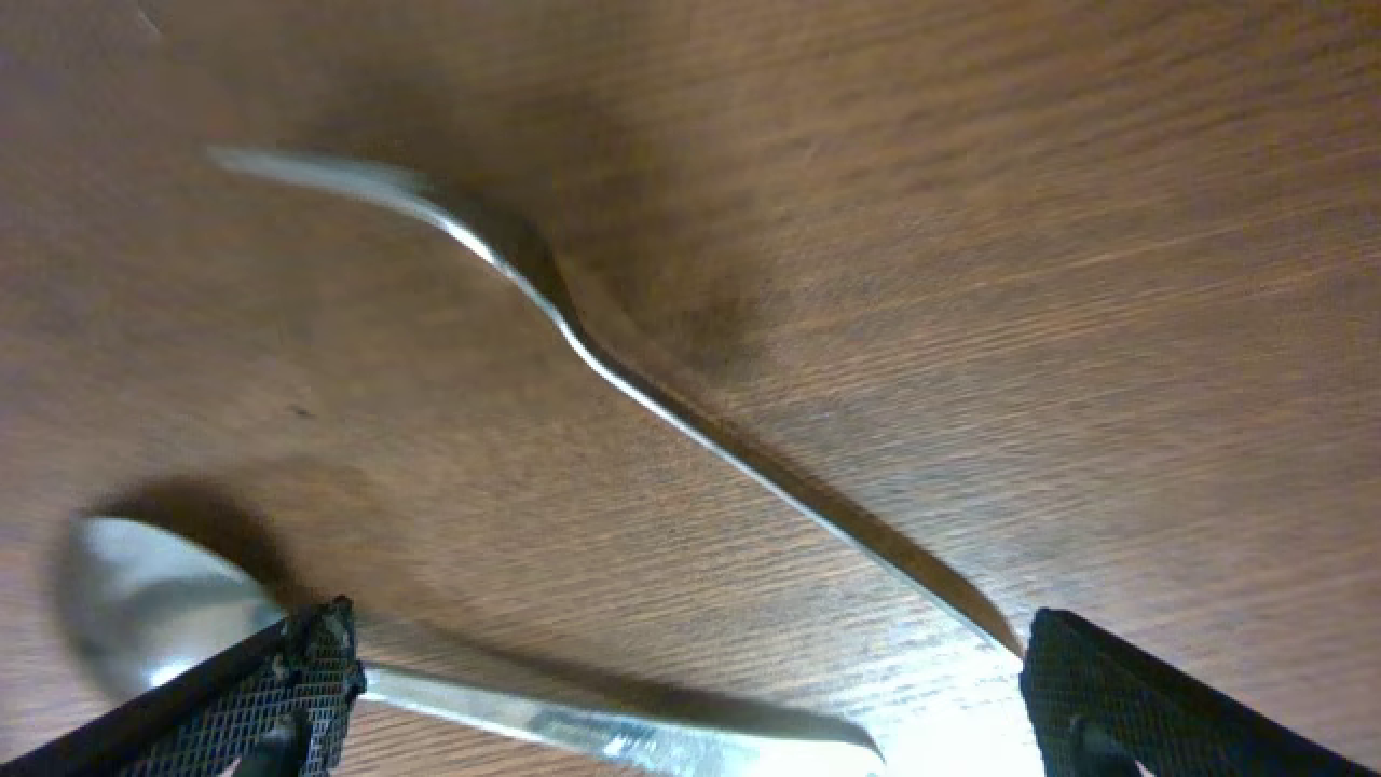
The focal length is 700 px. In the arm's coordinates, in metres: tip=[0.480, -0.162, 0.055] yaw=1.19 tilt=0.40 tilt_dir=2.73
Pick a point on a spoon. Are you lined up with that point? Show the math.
Spoon: at (160, 603)
Going straight down, the gripper lands at: (681, 537)
Gap right in the image ≈ -0.113 m
Gap up in the image ≈ -0.015 m
Image right, in the arm's axes = (cos(yaw), sin(yaw)) = (cos(1.19), sin(1.19)) = (0.372, 0.928)
Image up, in the arm's axes = (-sin(yaw), cos(yaw)) = (-0.928, 0.372)
Move = gap right × image right + gap up × image up = -0.113 × (0.372, 0.928) + (-0.015) × (-0.928, 0.372) = (-0.028, -0.110) m
Goal = tip + move = (0.480, -0.162) + (-0.028, -0.110) = (0.452, -0.272) m
Distance to move = √((-0.028)² + (-0.110)²) = 0.114 m
Lined up (within 0.02 m)? 0.114 ≥ 0.02, so no
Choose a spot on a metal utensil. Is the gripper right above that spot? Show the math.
Metal utensil: at (486, 227)
Going straight down, the gripper lands at: (681, 537)
Gap right in the image ≈ -0.040 m
Gap up in the image ≈ 0.066 m
Image right, in the arm's axes = (cos(yaw), sin(yaw)) = (cos(1.19), sin(1.19)) = (0.372, 0.928)
Image up, in the arm's axes = (-sin(yaw), cos(yaw)) = (-0.928, 0.372)
Move = gap right × image right + gap up × image up = -0.040 × (0.372, 0.928) + 0.066 × (-0.928, 0.372) = (-0.076, -0.013) m
Goal = tip + move = (0.480, -0.162) + (-0.076, -0.013) = (0.404, -0.175) m
Distance to move = √((-0.076)² + (-0.013)²) = 0.077 m
Lined up (within 0.02 m)? 0.077 ≥ 0.02, so no
